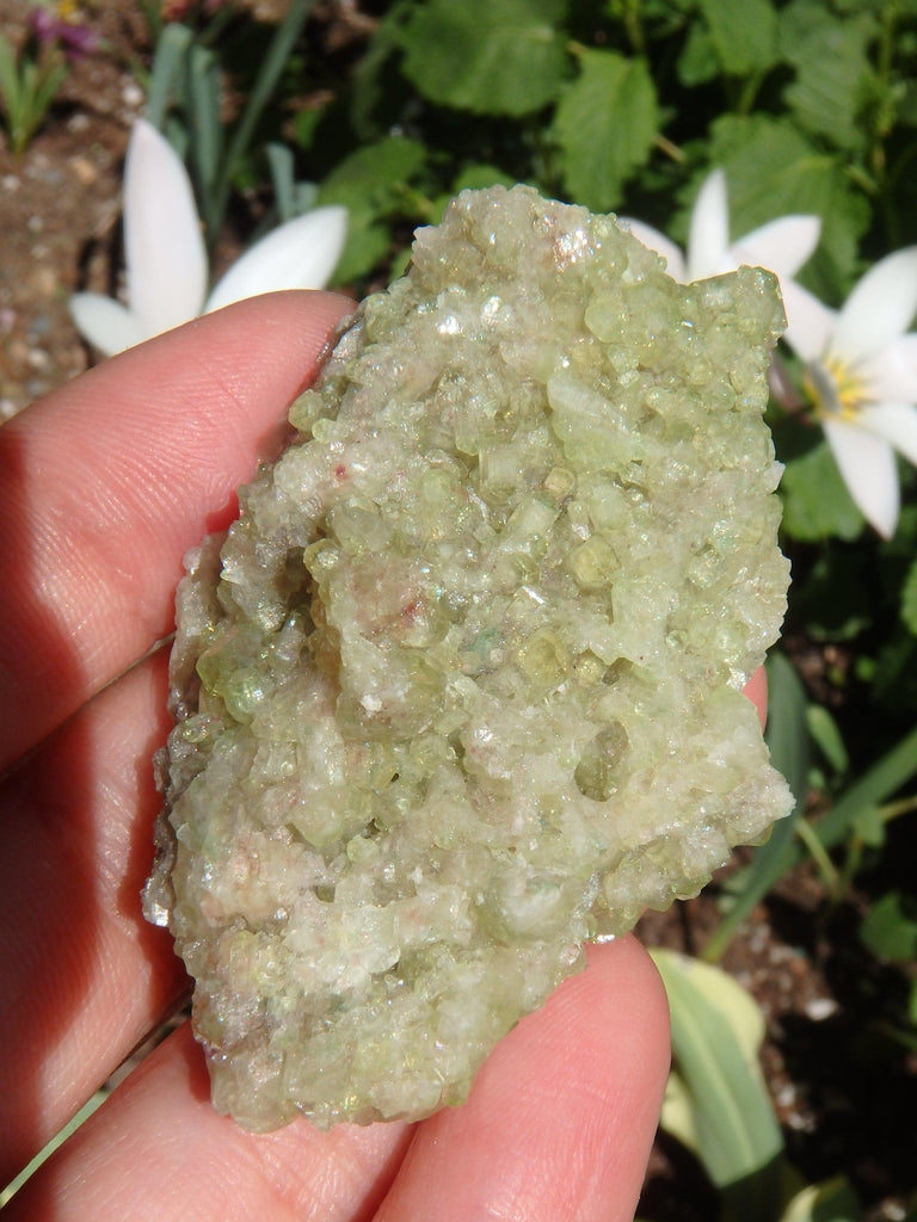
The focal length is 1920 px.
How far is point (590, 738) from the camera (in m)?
0.25
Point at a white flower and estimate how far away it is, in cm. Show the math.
Position in the image: (185, 253)
Edge pixels: (69, 300), (346, 232)
Apparent span = sqrt((346 - 69)^2 + (300 - 232)^2) = 285 px
Actual span ≈ 5.1 cm
Depth = focal length * actual span / apparent span = 1920 * 5.1 / 285 = 34.4 cm
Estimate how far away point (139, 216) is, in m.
0.34
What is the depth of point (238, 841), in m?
0.25
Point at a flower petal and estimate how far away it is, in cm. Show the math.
Position in the image: (161, 234)
Edge pixels: (149, 123), (168, 328)
Apparent span = sqrt((168 - 149)^2 + (328 - 123)^2) = 206 px
Actual span ≈ 3.7 cm
Depth = focal length * actual span / apparent span = 1920 * 3.7 / 206 = 34.5 cm
